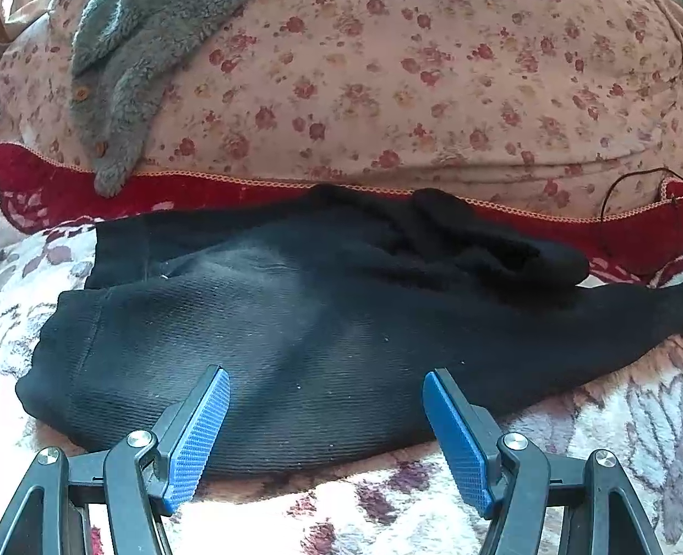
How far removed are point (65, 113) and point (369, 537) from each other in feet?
2.15

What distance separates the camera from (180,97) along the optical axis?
0.37m

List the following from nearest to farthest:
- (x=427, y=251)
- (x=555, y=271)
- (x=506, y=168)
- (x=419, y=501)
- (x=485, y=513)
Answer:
(x=485, y=513), (x=419, y=501), (x=555, y=271), (x=427, y=251), (x=506, y=168)

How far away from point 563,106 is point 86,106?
2.263ft

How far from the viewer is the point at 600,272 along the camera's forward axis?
30.1cm

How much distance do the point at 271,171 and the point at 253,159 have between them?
0.03m

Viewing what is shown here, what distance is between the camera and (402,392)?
6.32 inches

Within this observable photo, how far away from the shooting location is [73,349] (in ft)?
0.48

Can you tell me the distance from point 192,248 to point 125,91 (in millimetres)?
269

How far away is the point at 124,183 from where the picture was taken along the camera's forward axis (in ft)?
1.23

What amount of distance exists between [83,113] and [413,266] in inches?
20.21

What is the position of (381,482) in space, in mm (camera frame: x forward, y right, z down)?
(137, 20, 95)

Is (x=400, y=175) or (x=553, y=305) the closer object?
(x=553, y=305)

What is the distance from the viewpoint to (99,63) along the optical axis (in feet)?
1.10

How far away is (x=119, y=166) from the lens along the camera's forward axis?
359 mm

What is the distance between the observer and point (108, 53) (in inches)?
12.92

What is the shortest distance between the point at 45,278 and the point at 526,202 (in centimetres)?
55.5

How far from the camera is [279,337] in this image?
7.20 inches

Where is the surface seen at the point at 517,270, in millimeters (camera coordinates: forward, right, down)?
(216, 124, -6)

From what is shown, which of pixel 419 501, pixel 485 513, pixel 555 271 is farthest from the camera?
pixel 555 271

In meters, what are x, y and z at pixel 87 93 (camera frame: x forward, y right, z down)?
(0.349, -0.379, -0.287)

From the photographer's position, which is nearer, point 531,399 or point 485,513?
point 485,513

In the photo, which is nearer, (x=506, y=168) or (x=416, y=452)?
(x=416, y=452)
